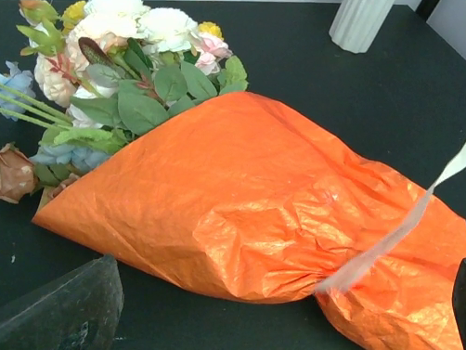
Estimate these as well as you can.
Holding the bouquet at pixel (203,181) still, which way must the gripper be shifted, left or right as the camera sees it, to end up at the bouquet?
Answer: left
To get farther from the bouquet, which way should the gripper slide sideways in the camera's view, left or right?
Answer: right
